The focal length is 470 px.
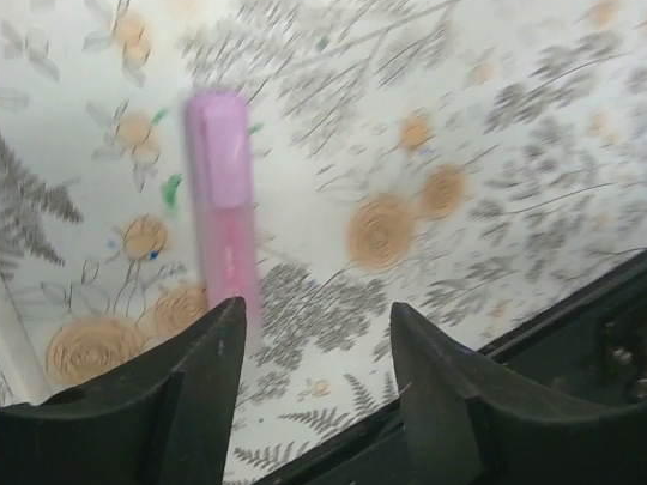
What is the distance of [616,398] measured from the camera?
1.296ft

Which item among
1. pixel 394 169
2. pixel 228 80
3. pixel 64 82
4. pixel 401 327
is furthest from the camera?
pixel 394 169

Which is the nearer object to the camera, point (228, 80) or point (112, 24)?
point (112, 24)

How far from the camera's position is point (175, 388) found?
0.079 m

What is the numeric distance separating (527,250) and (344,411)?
152mm

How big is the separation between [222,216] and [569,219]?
227 mm

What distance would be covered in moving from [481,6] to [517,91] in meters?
0.050

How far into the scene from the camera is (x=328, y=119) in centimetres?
21.7

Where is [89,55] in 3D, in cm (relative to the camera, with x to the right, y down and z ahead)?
(-8.5, -6.8, 17.1)

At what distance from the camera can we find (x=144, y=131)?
0.610 feet

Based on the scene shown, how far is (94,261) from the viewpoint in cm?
19.1

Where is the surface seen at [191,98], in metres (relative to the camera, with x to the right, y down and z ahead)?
(-0.053, -0.058, 0.190)

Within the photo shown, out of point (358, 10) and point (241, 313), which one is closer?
point (241, 313)

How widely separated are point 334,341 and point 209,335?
0.504 feet

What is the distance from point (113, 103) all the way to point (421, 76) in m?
0.140

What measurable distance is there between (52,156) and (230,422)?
123 mm

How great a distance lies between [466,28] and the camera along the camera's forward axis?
233 millimetres

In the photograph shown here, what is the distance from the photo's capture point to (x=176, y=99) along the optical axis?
0.188m

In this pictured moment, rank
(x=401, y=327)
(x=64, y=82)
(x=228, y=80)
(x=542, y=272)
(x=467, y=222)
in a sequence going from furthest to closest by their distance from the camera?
1. (x=542, y=272)
2. (x=467, y=222)
3. (x=228, y=80)
4. (x=64, y=82)
5. (x=401, y=327)

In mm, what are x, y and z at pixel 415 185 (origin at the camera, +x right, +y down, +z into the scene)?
(48, -30, 247)

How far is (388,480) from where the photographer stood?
0.306 metres

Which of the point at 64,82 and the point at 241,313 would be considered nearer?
the point at 241,313

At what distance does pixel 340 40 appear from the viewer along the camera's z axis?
0.209 meters
